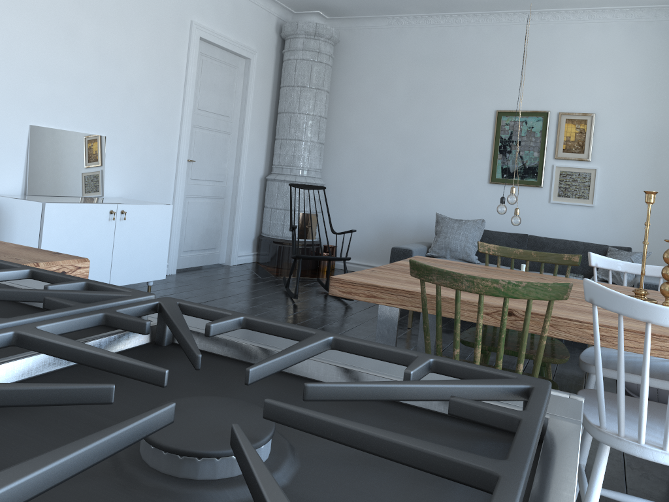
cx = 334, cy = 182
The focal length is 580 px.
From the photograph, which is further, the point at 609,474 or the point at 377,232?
the point at 377,232

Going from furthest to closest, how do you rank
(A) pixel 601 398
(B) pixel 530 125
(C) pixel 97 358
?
(B) pixel 530 125
(A) pixel 601 398
(C) pixel 97 358

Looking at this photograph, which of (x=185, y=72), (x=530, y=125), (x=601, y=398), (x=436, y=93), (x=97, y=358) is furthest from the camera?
(x=436, y=93)

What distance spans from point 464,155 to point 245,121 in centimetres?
252

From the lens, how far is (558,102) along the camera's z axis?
20.1 ft

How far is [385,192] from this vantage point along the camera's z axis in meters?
6.90

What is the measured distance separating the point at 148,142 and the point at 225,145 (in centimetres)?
125

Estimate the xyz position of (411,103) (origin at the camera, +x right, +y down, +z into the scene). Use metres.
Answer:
(0.91, -0.93, 6.81)

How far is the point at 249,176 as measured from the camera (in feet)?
22.1

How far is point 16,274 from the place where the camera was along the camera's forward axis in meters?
0.56

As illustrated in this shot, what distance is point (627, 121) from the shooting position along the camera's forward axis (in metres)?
5.85

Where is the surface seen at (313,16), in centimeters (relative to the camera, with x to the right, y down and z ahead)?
(-25, -205, 709)

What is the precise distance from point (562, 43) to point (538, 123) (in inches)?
34.5

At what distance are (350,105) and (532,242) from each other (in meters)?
2.72

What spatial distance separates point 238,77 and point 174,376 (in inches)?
246

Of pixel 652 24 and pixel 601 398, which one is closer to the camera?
pixel 601 398

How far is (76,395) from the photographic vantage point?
29 cm

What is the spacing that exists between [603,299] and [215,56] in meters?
5.21

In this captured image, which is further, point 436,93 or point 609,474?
point 436,93

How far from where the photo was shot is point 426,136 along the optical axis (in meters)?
6.72

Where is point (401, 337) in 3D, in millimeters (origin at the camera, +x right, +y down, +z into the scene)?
(472, 1095, 4059)

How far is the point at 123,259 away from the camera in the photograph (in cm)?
430

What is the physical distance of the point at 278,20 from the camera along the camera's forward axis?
7.01m
